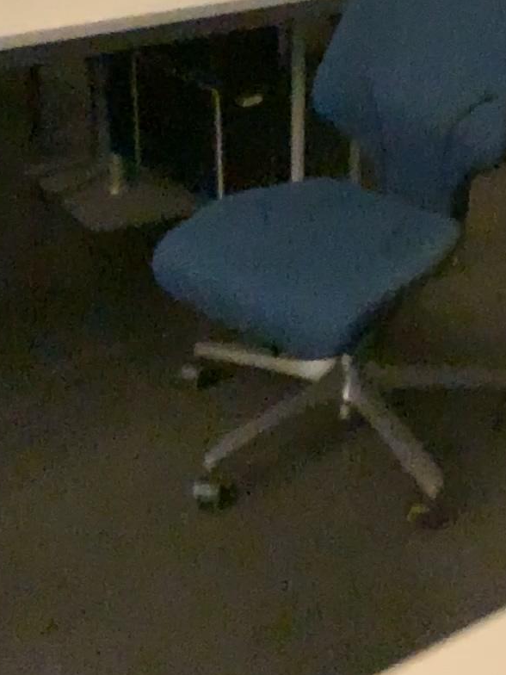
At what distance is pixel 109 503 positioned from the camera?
7.94 feet

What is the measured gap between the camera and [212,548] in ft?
7.58

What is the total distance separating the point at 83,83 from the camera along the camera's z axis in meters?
4.02

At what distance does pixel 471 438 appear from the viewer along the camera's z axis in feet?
8.44

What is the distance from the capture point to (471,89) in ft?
7.70

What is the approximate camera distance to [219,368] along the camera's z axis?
2.79 m

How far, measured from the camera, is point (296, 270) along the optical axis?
2254 millimetres

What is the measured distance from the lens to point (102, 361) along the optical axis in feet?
9.32

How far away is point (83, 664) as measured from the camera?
2.08 m
